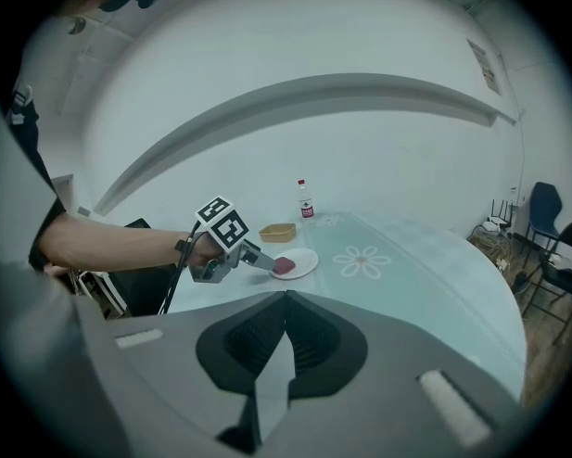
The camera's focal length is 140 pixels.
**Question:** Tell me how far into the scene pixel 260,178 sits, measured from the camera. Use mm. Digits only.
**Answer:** 798

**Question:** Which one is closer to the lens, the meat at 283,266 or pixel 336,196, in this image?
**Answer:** meat at 283,266

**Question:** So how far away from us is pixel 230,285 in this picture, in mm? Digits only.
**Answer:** 388

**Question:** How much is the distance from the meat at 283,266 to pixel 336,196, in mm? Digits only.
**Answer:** 574

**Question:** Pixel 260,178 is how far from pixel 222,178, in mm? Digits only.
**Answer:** 257

